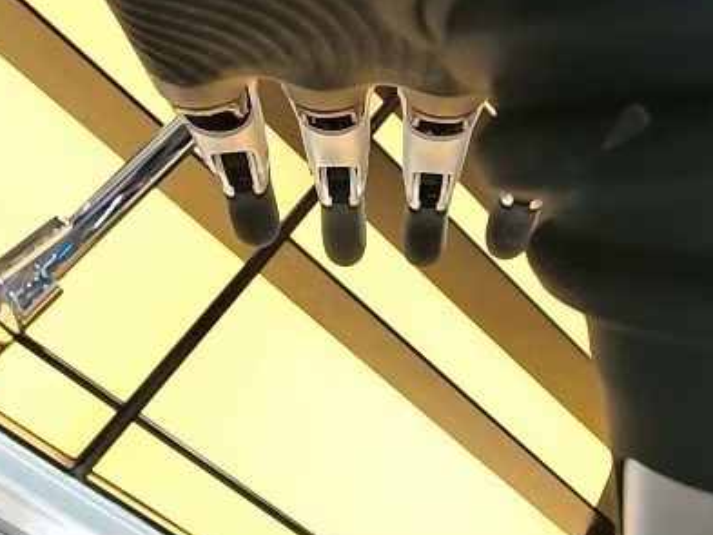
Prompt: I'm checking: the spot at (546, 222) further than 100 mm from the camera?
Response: no

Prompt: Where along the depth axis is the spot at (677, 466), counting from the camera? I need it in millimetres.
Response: approx. 66 mm

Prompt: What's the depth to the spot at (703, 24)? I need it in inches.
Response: approx. 1.9 in

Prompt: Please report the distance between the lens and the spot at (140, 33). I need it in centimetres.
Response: approx. 8.6 cm

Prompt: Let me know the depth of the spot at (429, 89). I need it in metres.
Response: approx. 0.084 m

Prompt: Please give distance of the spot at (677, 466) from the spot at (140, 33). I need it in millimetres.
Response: approx. 91 mm

